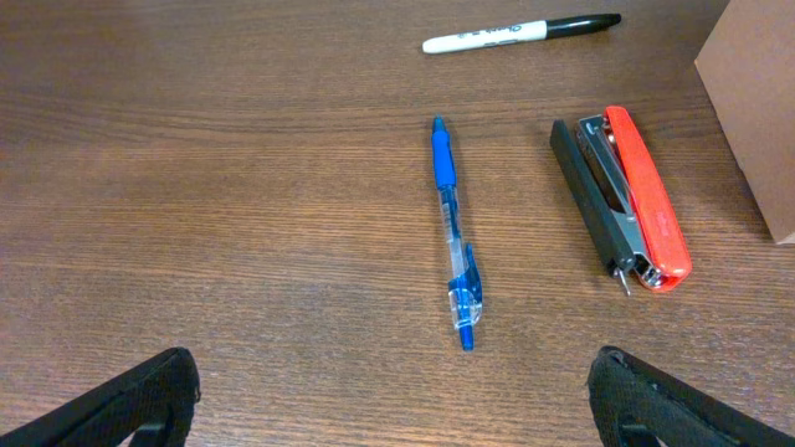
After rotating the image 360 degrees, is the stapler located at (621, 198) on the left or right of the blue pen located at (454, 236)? right
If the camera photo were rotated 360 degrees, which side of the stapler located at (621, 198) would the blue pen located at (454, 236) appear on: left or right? left
